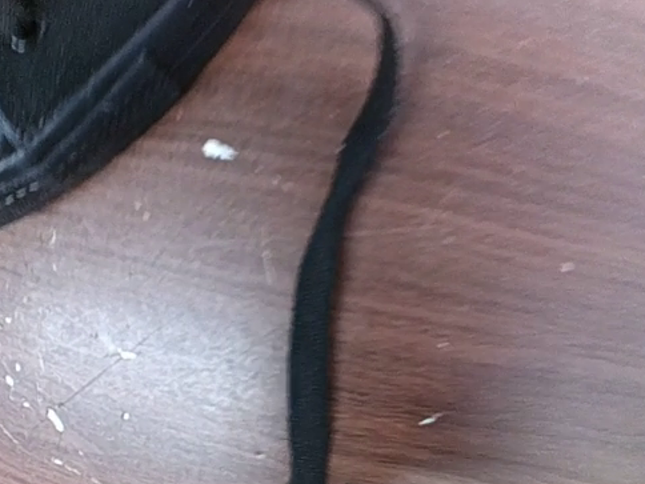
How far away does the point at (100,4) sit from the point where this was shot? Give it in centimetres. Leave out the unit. 8.5
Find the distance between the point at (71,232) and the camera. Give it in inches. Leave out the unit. 4.8
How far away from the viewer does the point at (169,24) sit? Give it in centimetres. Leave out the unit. 9.8
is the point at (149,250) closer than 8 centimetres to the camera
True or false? false
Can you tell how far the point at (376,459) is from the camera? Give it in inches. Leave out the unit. 4.7
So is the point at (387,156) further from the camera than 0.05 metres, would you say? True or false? true
